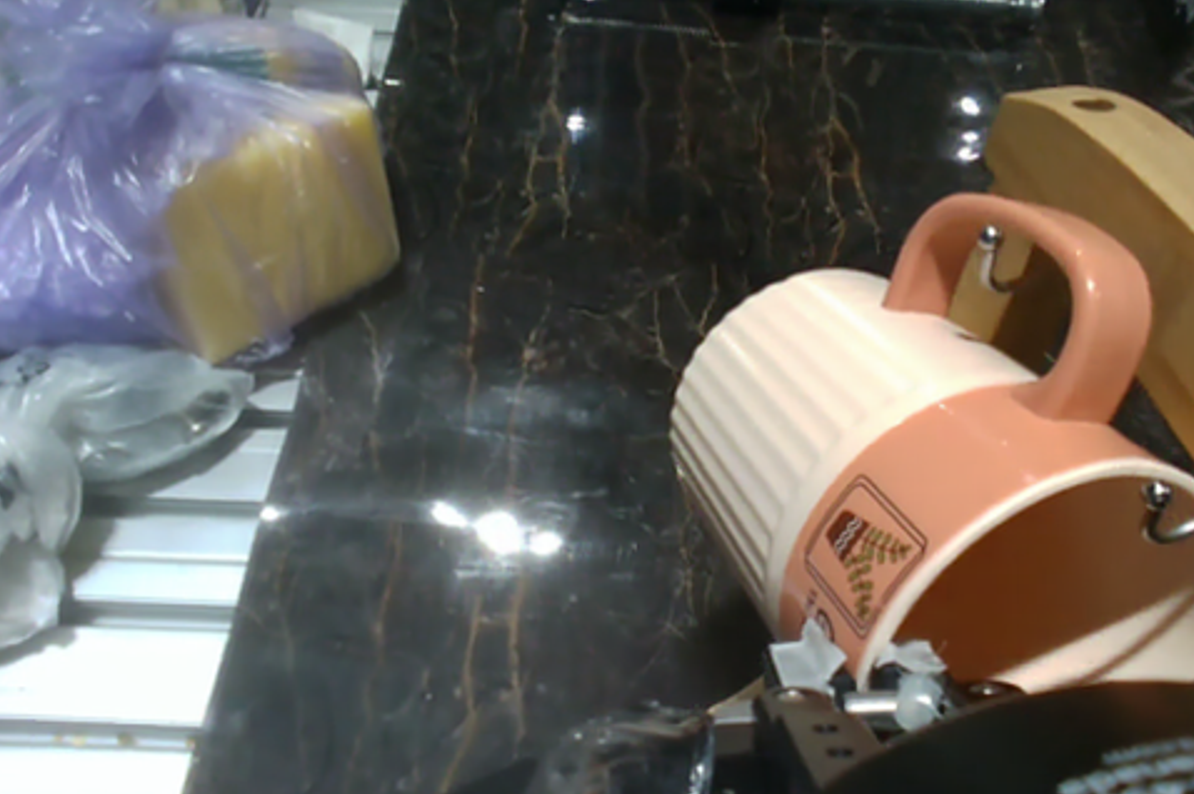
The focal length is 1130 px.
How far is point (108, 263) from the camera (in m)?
0.391
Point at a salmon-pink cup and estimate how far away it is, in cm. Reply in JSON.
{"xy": [917, 478], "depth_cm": 18.6}
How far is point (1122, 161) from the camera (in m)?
0.218
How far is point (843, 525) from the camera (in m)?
0.192
